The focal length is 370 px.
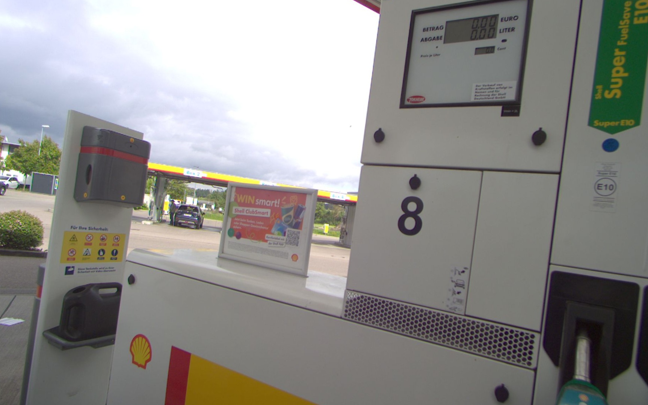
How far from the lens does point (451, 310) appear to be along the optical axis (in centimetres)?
871

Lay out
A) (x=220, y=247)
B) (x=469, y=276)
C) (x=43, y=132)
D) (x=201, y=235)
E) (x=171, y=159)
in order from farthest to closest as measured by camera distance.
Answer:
(x=43, y=132) > (x=201, y=235) > (x=469, y=276) > (x=220, y=247) > (x=171, y=159)

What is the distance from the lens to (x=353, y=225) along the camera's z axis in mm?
28455

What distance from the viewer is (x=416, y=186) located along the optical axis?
1329 inches

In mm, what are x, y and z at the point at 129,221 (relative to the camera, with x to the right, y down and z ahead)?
(-1160, 109, 2173)

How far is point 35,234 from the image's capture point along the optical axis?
8.03 m

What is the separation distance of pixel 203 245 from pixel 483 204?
18217 mm

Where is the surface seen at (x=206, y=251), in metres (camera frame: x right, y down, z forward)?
(-4.60, 1.87, 14.33)

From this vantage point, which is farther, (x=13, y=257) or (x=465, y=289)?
(x=465, y=289)

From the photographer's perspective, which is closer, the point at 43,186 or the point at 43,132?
the point at 43,186

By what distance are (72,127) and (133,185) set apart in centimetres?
42

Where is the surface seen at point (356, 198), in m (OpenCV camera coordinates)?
(2.29, -0.21, 26.20)

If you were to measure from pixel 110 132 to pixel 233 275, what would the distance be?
7.15m

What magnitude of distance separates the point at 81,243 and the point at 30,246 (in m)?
4.23

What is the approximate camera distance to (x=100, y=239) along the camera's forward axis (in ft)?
43.9

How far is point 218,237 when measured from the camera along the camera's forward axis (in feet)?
69.8

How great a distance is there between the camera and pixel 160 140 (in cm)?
209

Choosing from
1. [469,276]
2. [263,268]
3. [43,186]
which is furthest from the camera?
[43,186]

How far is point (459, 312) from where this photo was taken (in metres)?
8.67

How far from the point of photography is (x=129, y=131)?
7.15 ft

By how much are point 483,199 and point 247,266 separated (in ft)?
61.0

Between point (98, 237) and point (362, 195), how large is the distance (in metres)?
20.6
